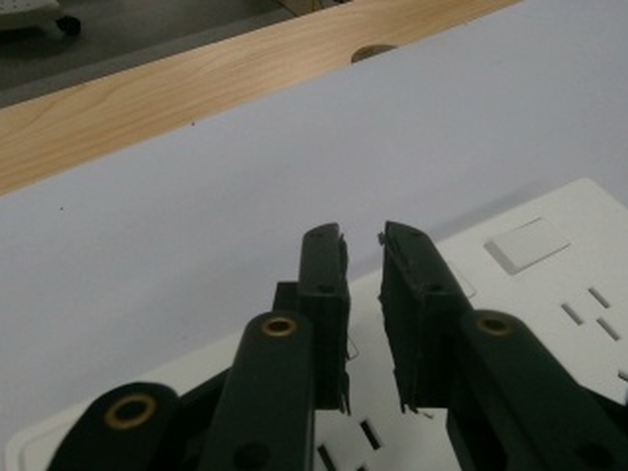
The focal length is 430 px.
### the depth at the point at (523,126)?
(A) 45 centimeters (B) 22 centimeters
(B) 22 centimeters

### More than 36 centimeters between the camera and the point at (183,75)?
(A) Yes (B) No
(B) No

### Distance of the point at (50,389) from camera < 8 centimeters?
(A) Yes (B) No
(B) No

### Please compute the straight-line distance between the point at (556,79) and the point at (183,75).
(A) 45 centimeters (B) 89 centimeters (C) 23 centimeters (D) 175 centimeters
(C) 23 centimeters

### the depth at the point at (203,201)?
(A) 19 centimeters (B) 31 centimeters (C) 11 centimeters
(A) 19 centimeters

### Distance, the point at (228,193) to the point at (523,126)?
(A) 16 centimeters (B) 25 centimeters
(A) 16 centimeters

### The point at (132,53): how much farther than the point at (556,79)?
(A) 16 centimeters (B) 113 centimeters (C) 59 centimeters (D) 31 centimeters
(B) 113 centimeters

